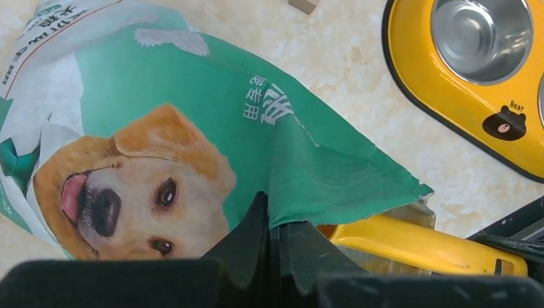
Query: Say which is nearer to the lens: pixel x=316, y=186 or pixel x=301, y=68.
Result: pixel x=316, y=186
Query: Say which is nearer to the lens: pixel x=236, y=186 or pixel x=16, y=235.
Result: pixel x=236, y=186
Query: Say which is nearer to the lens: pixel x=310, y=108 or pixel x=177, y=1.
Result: pixel x=310, y=108
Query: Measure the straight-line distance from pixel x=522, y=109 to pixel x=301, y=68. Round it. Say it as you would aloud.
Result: twenty-eight centimetres
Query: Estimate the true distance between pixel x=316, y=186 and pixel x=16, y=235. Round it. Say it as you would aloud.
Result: forty centimetres
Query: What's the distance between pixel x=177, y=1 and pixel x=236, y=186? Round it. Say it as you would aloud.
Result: thirty-four centimetres
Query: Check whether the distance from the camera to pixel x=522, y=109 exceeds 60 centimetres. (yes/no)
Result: no
